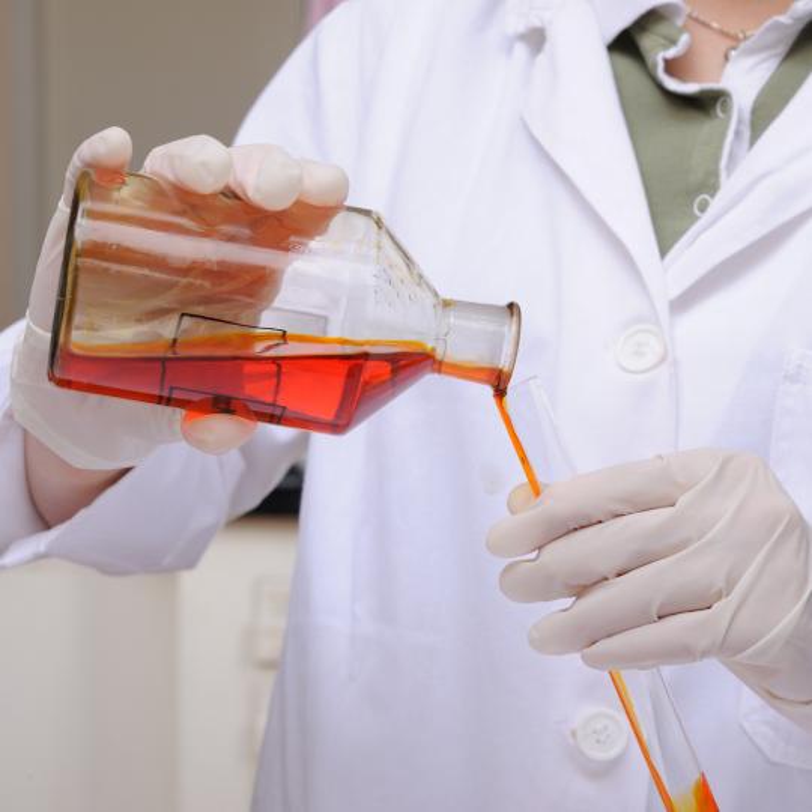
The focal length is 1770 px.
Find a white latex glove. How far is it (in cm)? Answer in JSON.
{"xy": [130, 418], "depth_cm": 61.0}
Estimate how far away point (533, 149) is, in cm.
71.5
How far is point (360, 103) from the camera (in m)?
0.771
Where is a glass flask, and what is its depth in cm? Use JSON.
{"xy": [257, 310], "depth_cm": 54.2}
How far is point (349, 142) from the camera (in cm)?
76.9
